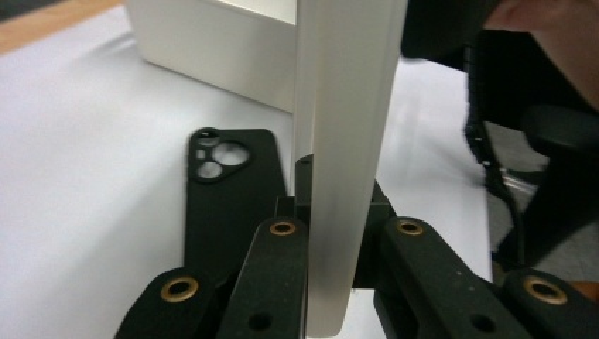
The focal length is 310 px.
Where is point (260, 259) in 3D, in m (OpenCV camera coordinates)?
(-0.008, 0.019, 0.064)

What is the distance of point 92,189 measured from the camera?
0.750 ft

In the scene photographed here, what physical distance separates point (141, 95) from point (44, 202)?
136mm

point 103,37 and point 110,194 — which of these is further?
point 103,37

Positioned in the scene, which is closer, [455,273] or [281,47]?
[455,273]

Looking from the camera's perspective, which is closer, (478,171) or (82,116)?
(82,116)

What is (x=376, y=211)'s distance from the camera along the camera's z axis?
83mm

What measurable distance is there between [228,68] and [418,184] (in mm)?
216

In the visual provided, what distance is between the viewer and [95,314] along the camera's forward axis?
17.6 cm

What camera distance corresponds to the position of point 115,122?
0.277 m

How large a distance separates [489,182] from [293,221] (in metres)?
0.288

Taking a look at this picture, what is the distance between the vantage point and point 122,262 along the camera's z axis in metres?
0.197

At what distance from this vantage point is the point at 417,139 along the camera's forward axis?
329 mm

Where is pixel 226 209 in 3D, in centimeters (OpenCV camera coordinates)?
(-5.3, 2.9, 22.2)

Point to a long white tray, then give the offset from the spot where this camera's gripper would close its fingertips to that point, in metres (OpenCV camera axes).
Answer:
(212,50), offset (-0.094, -0.123, 0.182)

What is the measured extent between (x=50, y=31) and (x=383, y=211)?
46.3 cm

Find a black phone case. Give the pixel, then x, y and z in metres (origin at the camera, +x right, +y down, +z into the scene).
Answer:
(226, 189), at (-0.055, 0.015, 0.234)

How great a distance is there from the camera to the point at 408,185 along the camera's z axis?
282 millimetres

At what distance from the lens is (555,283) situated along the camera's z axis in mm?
58
